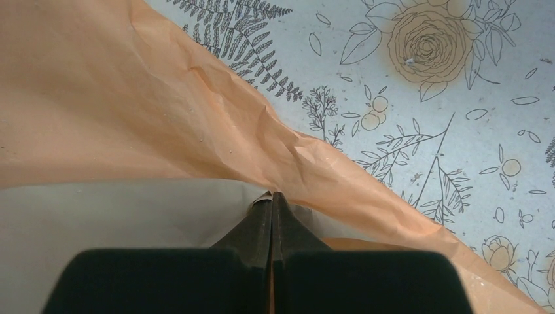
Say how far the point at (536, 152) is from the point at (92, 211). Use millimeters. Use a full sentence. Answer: The Euclidean distance from the point at (536, 152) to the point at (92, 211) measures 234 millimetres.
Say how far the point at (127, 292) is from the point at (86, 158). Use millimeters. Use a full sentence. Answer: The Euclidean distance from the point at (127, 292) to the point at (86, 158) measures 143 millimetres.
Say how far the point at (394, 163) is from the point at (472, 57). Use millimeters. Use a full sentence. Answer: The Euclidean distance from the point at (394, 163) to the point at (472, 57) measures 66 millimetres.
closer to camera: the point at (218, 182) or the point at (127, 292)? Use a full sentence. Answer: Of the point at (218, 182) and the point at (127, 292), the one in front from the camera's view is the point at (127, 292).
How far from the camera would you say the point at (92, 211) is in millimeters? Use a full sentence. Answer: The camera sees the point at (92, 211) at a depth of 147 millimetres.
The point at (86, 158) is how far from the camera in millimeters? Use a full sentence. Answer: From the lens, the point at (86, 158) is about 145 millimetres away.
